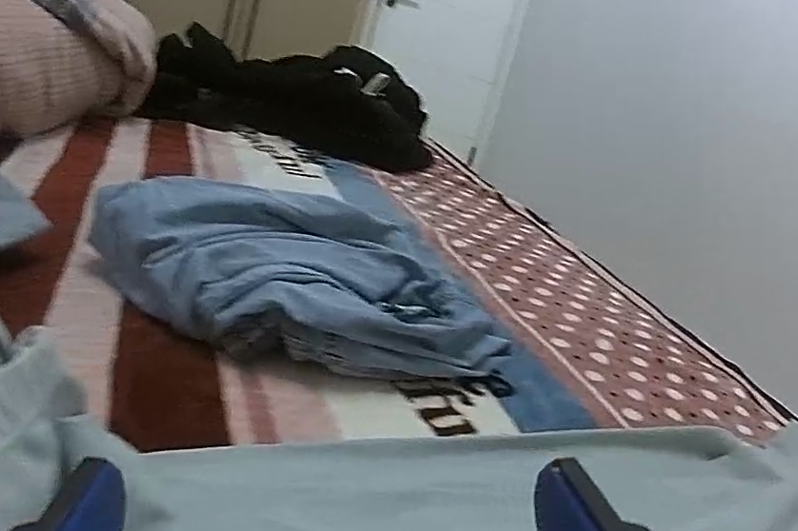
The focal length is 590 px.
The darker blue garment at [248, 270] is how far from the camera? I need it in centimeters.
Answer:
42.5 centimeters
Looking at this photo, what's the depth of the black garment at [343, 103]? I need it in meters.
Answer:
1.012 meters
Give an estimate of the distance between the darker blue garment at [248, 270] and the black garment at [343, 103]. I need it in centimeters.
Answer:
68.2 centimeters
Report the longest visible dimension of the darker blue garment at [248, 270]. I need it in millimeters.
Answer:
337 millimeters
